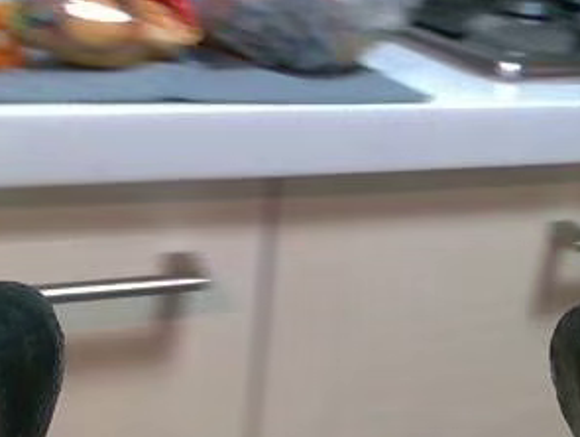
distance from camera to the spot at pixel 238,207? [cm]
43.2 centimetres
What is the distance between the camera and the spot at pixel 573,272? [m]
0.538 metres
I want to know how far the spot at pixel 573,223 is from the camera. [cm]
51.8 centimetres
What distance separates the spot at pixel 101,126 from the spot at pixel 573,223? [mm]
306 millimetres
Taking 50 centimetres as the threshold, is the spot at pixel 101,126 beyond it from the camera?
no
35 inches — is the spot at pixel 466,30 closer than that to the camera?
yes
